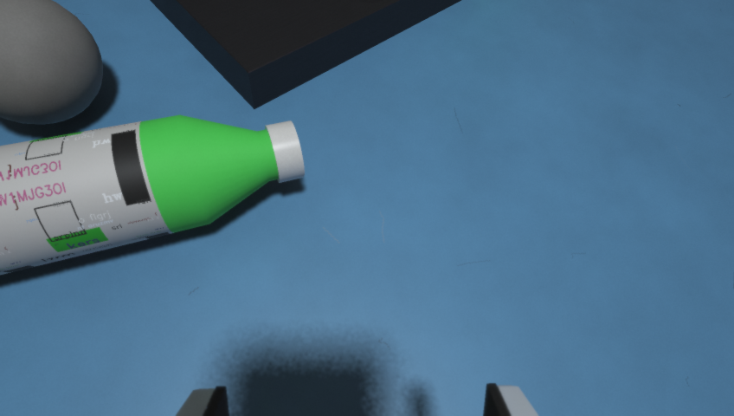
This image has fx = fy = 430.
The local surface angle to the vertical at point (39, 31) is 52°.
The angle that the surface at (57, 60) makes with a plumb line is 27°.
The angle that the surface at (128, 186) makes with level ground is 38°.
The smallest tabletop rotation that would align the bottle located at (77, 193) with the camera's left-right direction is 20°.
